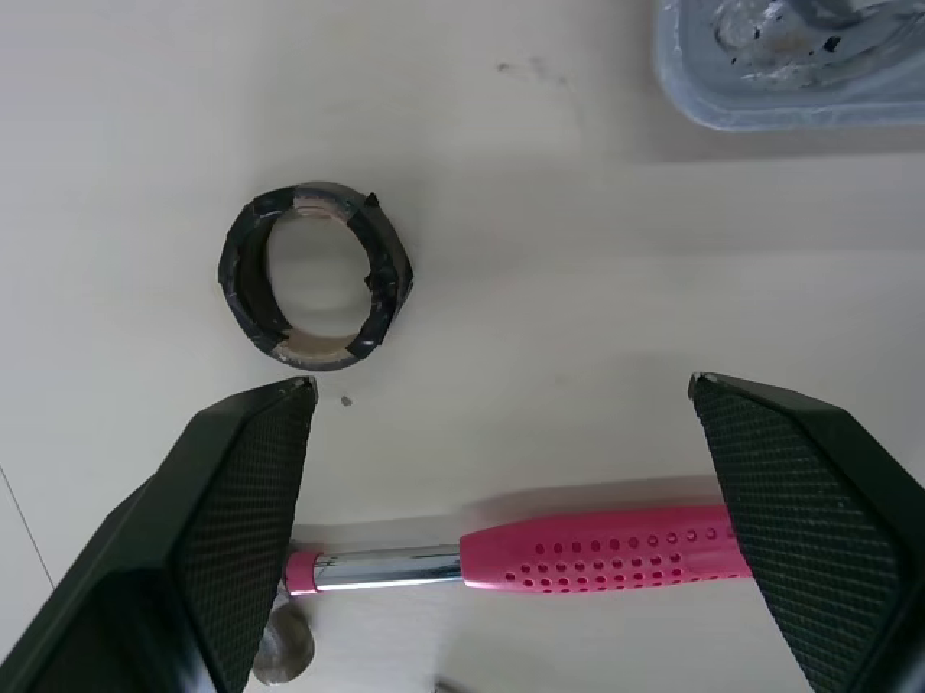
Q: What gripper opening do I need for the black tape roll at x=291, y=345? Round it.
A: 4 centimeters.
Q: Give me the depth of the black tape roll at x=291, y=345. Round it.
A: 14 centimeters.
